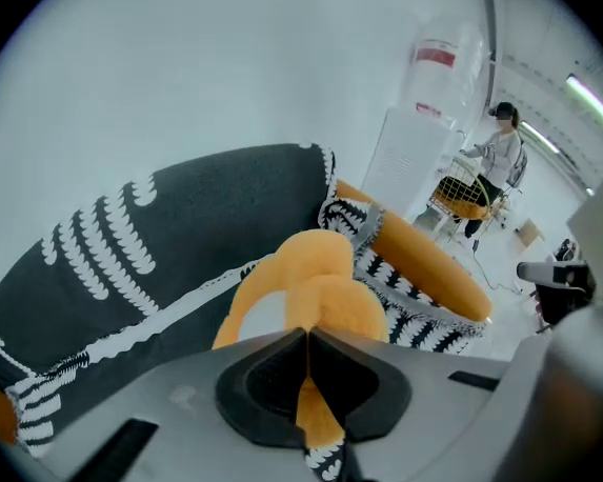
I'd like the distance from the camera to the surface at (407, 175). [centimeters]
It's roughly 57.1cm from the lens.

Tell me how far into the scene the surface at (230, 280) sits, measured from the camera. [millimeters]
That's 379mm.

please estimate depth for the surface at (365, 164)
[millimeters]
About 685mm from the camera.

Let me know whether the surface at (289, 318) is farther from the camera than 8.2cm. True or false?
True.

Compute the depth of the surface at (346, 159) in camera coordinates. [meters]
Roughly 0.585m.

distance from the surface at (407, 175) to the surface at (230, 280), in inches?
Somewhere around 29.7in.

